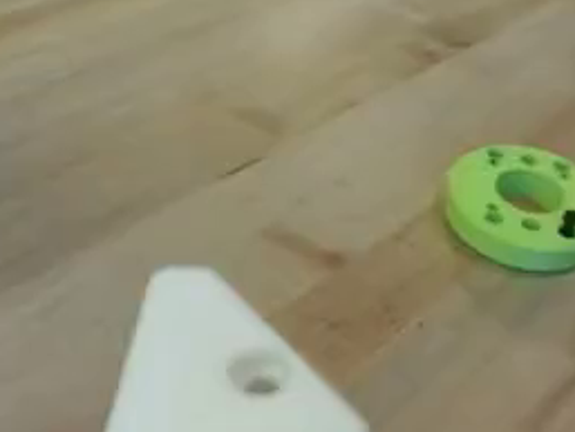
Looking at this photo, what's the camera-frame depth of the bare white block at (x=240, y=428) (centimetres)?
10 cm
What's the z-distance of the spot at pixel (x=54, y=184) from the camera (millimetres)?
436 mm
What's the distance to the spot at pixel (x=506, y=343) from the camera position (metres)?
0.37 m
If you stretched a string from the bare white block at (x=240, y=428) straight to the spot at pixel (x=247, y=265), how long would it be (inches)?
12 in
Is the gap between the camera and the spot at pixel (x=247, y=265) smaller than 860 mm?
Yes
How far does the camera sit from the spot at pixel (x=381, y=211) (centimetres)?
44 cm
